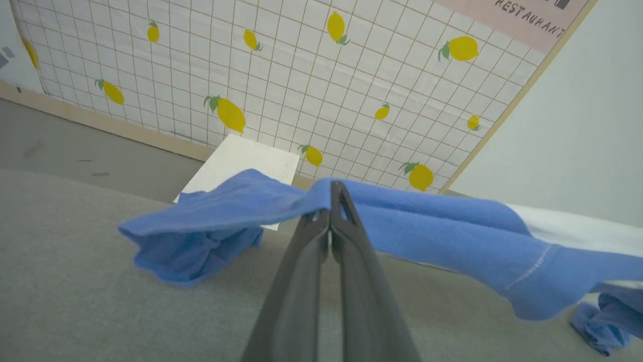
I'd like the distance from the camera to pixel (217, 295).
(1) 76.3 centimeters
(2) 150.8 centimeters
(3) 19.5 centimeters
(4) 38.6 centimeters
(3) 19.5 centimeters
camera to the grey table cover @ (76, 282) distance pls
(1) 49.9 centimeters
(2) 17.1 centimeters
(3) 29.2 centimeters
(2) 17.1 centimeters
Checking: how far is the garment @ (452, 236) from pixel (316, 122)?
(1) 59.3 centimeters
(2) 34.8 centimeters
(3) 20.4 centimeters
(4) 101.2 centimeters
(1) 59.3 centimeters
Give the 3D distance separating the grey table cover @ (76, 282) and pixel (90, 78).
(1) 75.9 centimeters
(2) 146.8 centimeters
(1) 75.9 centimeters
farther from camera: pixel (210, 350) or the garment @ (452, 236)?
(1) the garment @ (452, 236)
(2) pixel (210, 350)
(2) pixel (210, 350)
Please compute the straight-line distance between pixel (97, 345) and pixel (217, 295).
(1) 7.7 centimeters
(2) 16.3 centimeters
(1) 7.7 centimeters
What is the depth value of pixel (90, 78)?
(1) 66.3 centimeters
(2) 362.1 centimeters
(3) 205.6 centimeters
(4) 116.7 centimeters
(1) 66.3 centimeters
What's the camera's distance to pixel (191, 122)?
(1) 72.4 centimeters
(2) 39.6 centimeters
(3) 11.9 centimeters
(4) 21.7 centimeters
(1) 72.4 centimeters
